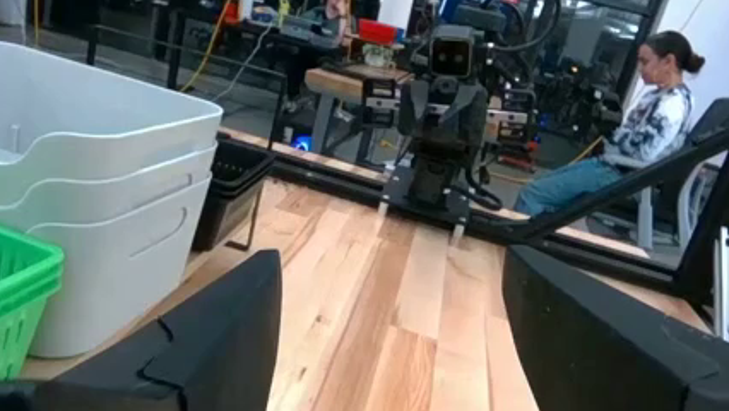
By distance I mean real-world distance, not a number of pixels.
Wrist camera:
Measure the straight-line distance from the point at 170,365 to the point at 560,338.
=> Approx. 2.2 in.
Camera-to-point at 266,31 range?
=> Approx. 129.1 in.
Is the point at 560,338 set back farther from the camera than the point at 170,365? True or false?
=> True.
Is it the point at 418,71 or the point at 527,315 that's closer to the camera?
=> The point at 527,315.
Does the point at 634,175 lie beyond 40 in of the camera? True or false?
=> False.
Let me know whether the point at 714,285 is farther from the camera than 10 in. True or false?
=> True.
